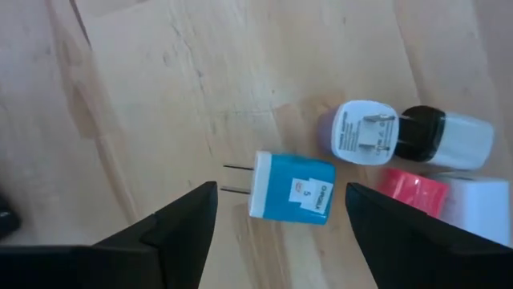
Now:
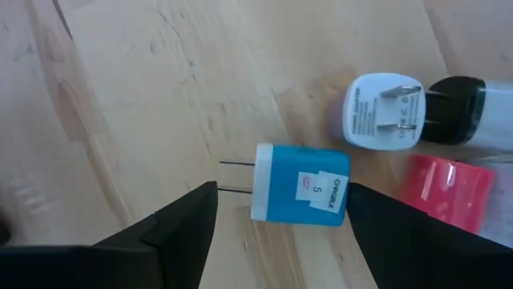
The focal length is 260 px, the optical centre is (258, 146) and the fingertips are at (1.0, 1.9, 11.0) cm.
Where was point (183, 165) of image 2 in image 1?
[187, 166]
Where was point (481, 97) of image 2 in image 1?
[441, 125]
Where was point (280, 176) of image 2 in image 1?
[276, 181]
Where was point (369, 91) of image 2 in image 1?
[354, 115]
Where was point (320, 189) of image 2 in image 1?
[309, 193]
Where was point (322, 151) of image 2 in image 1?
[312, 161]
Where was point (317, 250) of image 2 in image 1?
[302, 245]
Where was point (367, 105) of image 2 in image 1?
[352, 126]
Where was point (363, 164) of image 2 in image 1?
[345, 173]
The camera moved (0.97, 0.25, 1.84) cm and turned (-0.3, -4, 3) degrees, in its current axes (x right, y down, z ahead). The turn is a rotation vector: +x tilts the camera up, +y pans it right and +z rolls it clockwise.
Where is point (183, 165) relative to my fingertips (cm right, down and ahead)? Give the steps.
Match in image 1: (187, 166)
Lens distortion: small
Without the rotation = (187, 166) rotated by (0.3, 4, -3) degrees = (207, 167)
Parallax in x = 207 - 183 = 24 px
Pixels from centre = 207 - 258 = -51 px
Depth = (focal length * move right - pixels from centre * move ahead) / parallax = (260 * 0.97 - (-51) * 1.84) / 24 = (252.2 - (-93.84)) / 24 = 346.04 / 24 = 14.4 cm
Right of the camera = (x - centre x) * depth / focal length = (183 - 258) * 14.4 / 260 = -4.2 cm
Down from the camera = (y - centre y) * depth / focal length = (165 - 146) * 14.4 / 260 = 1.1 cm
Offset = (right, down, depth) - fingertips = (-4.2, 1.1, 14.4) - (1.0, 1.9, 11.0) = (-5.2, -0.8, 3.4) cm
Would closing now pinch that exact spot? no
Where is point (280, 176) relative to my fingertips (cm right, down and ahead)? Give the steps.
Match in image 1: (276, 181)
Lens distortion: small
Without the rotation = (276, 181) rotated by (0.3, 4, -3) degrees = (296, 178)
Parallax in x = 296 - 280 = 16 px
Pixels from centre = 296 - 258 = 38 px
Depth = (focal length * move right - pixels from centre * move ahead) / parallax = (260 * 0.97 - 38 * 1.84) / 16 = (252.2 - 69.92) / 16 = 182.28 / 16 = 11.4 cm
Right of the camera = (x - centre x) * depth / focal length = (280 - 258) * 11.4 / 260 = 1.0 cm
Down from the camera = (y - centre y) * depth / focal length = (176 - 146) * 11.4 / 260 = 1.3 cm
Offset = (right, down, depth) - fingertips = (1.0, 1.3, 11.4) - (1.0, 1.9, 11.0) = (0.0, -0.6, 0.4) cm
Would closing now pinch that exact spot? maybe
